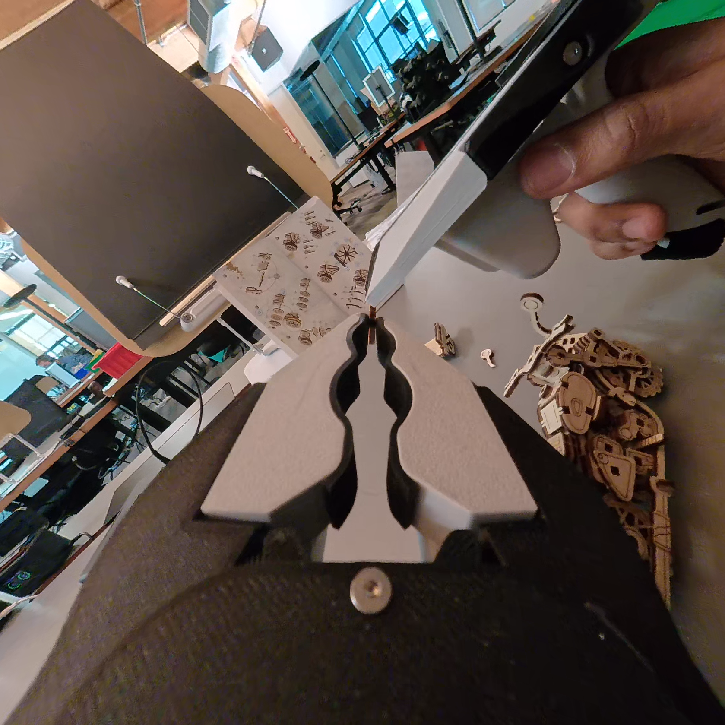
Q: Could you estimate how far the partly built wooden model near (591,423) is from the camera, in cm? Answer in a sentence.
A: The partly built wooden model near (591,423) appears at a camera distance of 14.7 centimeters.
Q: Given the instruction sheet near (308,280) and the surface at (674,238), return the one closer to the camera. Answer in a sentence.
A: Measured from the camera, the closer of the instruction sheet near (308,280) and the surface at (674,238) is the surface at (674,238).
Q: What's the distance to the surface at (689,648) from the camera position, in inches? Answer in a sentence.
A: The range from the camera to the surface at (689,648) is 4.4 inches.
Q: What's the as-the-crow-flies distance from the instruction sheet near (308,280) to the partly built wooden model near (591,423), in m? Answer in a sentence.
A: Measured point to point, the instruction sheet near (308,280) and the partly built wooden model near (591,423) are 0.361 meters apart.
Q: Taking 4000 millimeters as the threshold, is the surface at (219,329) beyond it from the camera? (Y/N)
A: N.
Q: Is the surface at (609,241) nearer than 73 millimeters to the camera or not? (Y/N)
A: N.
